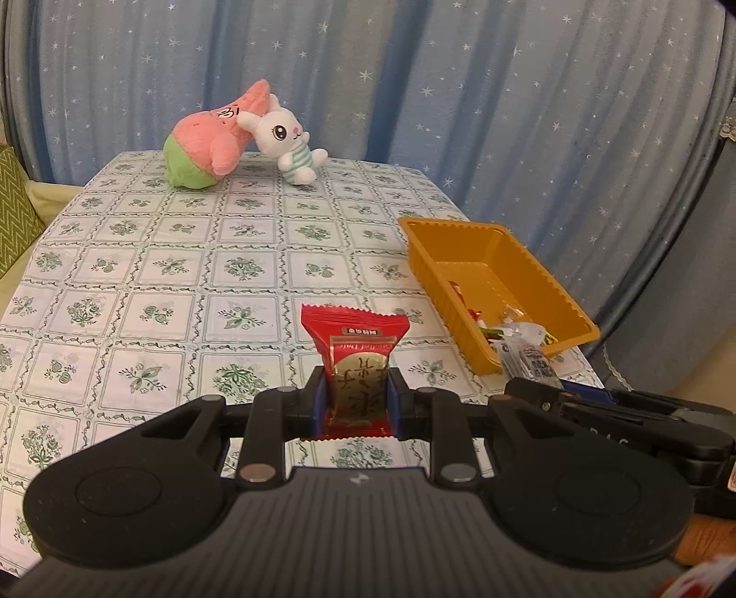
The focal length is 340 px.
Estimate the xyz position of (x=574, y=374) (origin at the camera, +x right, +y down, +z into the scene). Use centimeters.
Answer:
(29.7, 11.5, 39.8)

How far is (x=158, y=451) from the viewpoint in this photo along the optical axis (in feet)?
0.197

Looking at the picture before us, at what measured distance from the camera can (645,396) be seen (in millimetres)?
149

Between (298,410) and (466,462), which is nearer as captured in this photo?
(466,462)

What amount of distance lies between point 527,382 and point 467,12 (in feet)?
2.867

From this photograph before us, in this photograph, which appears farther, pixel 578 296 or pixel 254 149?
pixel 578 296

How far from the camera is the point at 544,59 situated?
662mm

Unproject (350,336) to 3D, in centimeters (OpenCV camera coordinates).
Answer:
(-0.4, 1.9, 14.1)

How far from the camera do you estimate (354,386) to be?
0.446 feet

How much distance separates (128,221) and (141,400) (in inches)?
12.51

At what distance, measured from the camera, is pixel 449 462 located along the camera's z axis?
6.4 centimetres

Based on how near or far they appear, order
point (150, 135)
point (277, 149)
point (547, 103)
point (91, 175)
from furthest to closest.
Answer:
1. point (91, 175)
2. point (150, 135)
3. point (547, 103)
4. point (277, 149)

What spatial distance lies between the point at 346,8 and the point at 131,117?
679mm

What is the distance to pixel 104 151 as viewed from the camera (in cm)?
83.5

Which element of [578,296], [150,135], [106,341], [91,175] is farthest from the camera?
[578,296]

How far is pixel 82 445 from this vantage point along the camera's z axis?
203 mm

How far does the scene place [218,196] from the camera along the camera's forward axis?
54.6 centimetres

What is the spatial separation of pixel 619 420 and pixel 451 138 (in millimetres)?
908

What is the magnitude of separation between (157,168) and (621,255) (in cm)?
144.0

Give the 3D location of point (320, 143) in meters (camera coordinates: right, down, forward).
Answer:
(-0.099, -0.380, 0.826)

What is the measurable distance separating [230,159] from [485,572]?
55.8cm

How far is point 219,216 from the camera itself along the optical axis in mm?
499

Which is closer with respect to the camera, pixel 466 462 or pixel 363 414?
pixel 466 462
